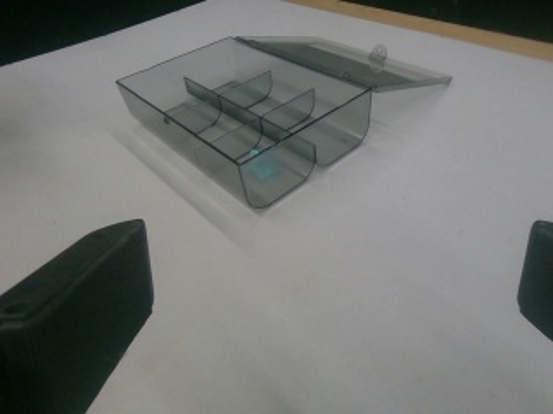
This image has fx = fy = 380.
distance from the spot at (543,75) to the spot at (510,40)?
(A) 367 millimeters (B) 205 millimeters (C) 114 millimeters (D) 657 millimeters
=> C
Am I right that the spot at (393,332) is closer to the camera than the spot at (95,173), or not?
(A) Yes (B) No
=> A
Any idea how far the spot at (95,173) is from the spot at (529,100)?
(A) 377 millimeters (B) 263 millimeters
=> A
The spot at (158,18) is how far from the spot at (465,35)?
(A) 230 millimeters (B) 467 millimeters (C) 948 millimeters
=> B
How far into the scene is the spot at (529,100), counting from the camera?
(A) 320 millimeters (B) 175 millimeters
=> A
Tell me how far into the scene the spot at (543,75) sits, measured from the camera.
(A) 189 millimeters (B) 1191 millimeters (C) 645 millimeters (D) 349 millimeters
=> D
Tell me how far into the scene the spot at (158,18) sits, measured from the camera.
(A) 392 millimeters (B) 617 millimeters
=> B
